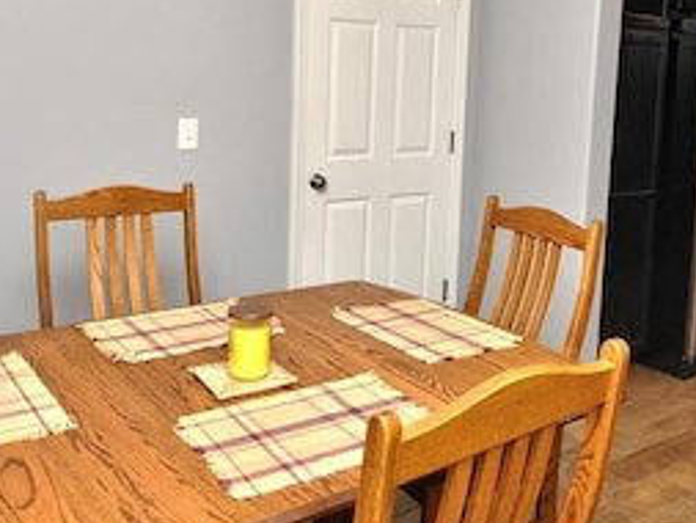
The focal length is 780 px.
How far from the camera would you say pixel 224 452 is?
1.38 metres

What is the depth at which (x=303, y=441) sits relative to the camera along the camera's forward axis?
1.41 metres

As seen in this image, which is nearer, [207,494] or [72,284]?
[207,494]

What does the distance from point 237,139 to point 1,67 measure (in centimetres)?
86

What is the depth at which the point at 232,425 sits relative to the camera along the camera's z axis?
4.84 ft

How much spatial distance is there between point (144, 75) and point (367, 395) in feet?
5.61

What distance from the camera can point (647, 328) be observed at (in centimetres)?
381

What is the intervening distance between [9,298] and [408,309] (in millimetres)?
1422

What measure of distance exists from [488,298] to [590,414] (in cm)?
257

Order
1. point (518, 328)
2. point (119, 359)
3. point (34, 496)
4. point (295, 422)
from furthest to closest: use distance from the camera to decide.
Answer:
1. point (518, 328)
2. point (119, 359)
3. point (295, 422)
4. point (34, 496)

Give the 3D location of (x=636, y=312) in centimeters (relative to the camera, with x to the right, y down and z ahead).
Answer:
(141, 23, 372)

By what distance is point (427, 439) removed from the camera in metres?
0.90

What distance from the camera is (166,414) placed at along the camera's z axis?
5.00ft

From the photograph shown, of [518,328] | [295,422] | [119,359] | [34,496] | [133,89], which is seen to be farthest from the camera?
[133,89]

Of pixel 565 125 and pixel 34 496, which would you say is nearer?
pixel 34 496

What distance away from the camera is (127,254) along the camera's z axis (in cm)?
225

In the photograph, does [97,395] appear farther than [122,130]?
No

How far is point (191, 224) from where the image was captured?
7.79ft

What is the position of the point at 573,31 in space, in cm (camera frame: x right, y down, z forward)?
(95, -96, 309)

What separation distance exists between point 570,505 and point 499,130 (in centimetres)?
254

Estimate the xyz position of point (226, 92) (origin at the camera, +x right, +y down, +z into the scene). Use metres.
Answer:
(-0.46, -0.66, 3.00)

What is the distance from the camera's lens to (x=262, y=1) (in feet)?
9.76

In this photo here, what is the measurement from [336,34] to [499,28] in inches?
31.6
